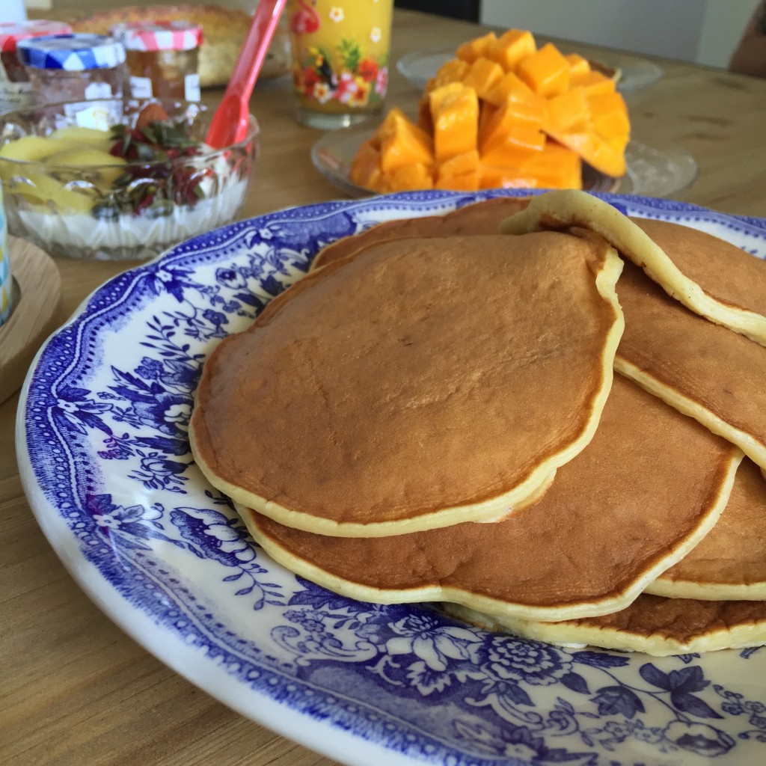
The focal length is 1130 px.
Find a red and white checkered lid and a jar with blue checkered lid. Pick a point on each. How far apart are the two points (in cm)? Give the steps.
Red and white checkered lid: at (158, 35), depth: about 74.5 cm
Jar with blue checkered lid: at (73, 66), depth: about 68.5 cm
Difference across the image: about 5.4 cm
Depth difference = 74.5 - 68.5 = 6.0 cm
Total distance = sqrt(difference across the image^2 + depth difference^2) = sqrt(5.4^2 + 6.0^2) = 8.1 cm
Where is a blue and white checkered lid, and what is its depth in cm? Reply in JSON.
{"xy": [71, 52], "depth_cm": 68.3}
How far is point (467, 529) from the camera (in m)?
0.43
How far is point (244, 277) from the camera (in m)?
0.55
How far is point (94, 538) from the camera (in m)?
0.41
